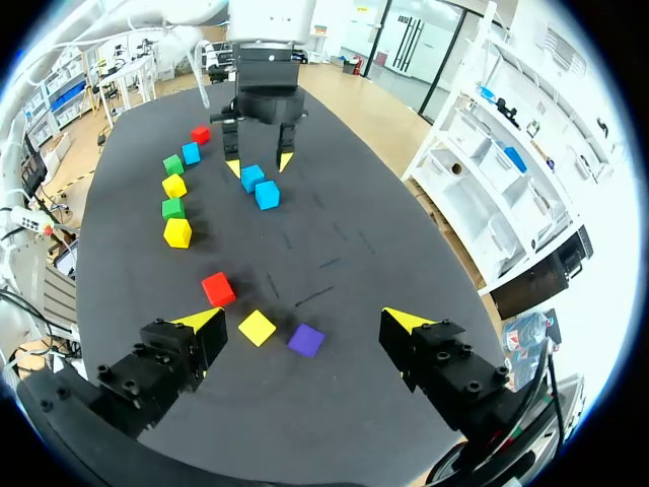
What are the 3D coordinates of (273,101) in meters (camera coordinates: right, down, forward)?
(-0.036, -0.128, 0.172)

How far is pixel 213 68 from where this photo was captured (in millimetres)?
168

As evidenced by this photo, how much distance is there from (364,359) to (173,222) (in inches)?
12.46

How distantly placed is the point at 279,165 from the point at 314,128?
9.53 inches

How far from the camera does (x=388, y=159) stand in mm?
1728

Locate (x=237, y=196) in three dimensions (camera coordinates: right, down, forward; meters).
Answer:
(-0.122, -0.067, 0.336)

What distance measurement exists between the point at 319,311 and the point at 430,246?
0.801ft

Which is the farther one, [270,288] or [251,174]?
[251,174]

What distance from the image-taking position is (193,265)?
26.2 cm

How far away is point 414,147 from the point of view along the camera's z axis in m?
1.983

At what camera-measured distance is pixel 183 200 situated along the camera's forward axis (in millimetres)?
312

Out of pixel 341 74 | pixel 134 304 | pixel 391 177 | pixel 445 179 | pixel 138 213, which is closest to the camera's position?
pixel 134 304

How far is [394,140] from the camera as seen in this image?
195.6 centimetres

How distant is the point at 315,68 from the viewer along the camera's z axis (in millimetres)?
2999

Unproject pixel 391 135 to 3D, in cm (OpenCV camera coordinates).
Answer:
(86.0, -108.9, 200.2)

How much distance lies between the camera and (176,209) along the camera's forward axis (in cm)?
26.8

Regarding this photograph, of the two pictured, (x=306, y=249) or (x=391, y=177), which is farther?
(x=391, y=177)

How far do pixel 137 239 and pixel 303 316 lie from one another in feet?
0.930

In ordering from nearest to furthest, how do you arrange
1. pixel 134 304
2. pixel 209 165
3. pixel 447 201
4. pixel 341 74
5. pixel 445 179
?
1. pixel 134 304
2. pixel 209 165
3. pixel 445 179
4. pixel 447 201
5. pixel 341 74

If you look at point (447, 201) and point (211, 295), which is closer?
point (211, 295)

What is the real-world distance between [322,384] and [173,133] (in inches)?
23.18

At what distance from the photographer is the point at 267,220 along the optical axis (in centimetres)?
32.2

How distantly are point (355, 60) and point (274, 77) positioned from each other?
4421mm
